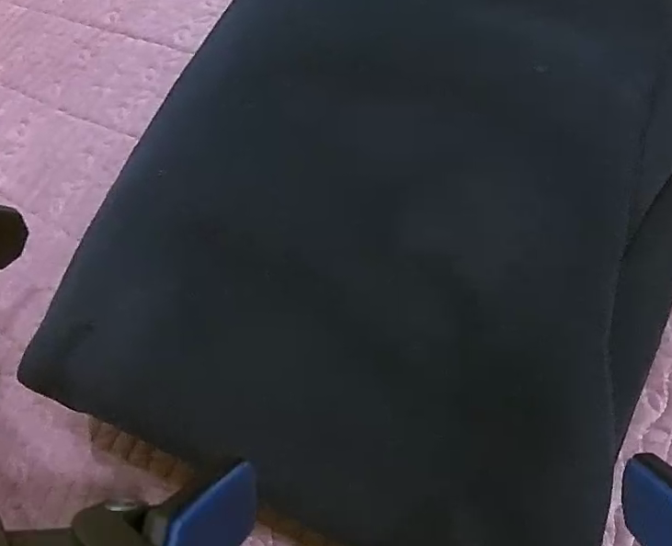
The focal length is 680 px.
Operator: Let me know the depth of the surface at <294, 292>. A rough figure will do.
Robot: Roughly 25 cm.
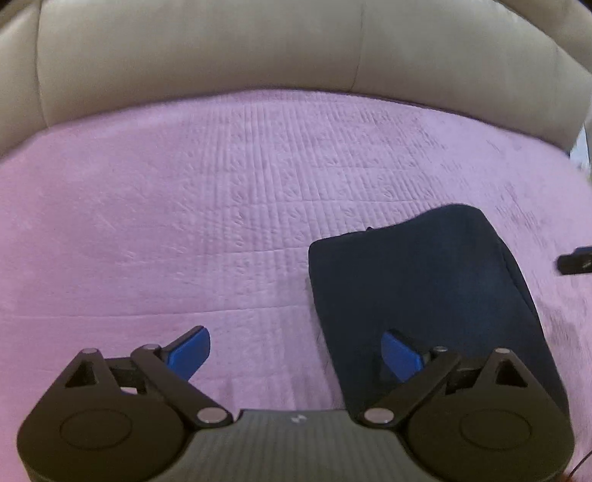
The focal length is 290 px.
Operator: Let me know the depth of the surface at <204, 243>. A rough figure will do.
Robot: Roughly 30 cm.
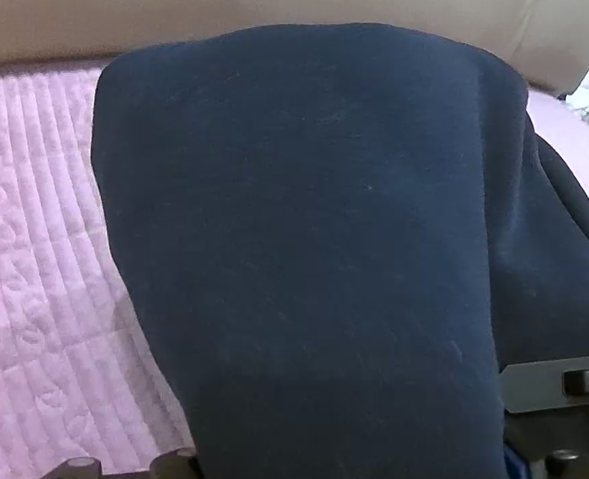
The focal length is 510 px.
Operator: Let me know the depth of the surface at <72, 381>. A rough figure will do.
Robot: Roughly 20 cm.
